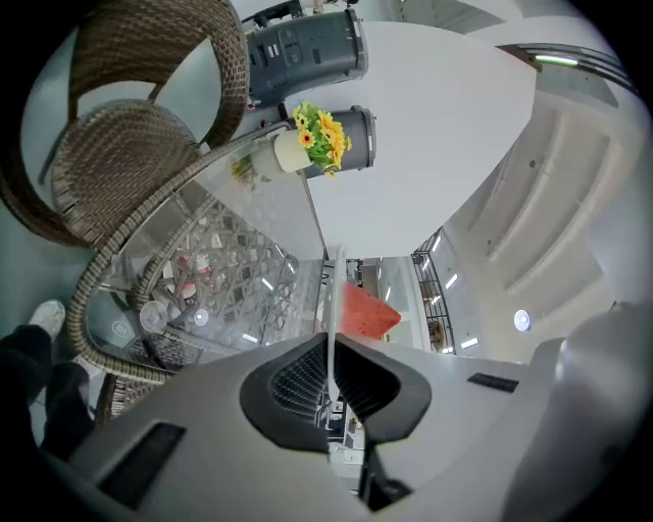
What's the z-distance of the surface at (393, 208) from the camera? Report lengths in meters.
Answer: 2.40 m
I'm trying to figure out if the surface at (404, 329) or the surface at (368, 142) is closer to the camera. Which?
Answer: the surface at (368, 142)
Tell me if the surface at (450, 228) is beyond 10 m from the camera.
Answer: no
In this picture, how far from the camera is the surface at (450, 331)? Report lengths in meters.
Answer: 3.67 m
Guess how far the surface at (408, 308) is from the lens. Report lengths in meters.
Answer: 4.09 m
